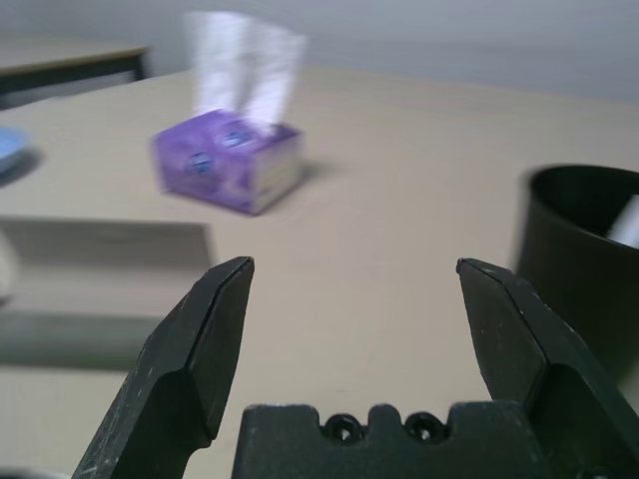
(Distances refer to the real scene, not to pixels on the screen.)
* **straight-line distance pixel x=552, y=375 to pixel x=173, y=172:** 384 mm.
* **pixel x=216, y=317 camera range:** 93 mm.
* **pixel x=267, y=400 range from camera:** 214 mm.
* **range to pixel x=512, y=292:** 97 mm.
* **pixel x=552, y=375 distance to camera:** 77 mm.
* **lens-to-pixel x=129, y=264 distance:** 295 mm.
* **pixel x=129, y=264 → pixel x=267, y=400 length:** 155 mm.
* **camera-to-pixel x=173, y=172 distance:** 398 mm.
